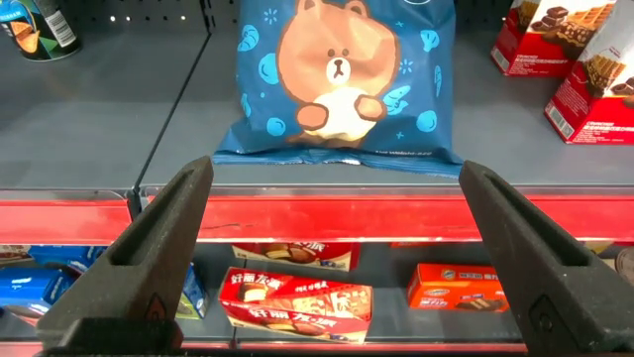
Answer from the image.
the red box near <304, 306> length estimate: 22 cm.
